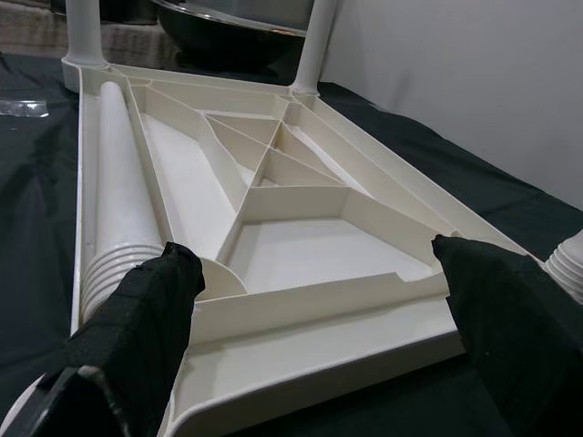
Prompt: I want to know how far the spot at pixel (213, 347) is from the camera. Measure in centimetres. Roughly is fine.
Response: about 19 cm

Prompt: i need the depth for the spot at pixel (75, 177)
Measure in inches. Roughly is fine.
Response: about 12 in

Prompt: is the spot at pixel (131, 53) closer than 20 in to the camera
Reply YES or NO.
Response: NO

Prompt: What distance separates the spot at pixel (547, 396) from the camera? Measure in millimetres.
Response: about 64 mm

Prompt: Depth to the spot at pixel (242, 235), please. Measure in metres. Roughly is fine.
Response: about 0.28 m

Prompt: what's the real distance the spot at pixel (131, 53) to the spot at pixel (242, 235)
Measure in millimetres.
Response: about 832 mm

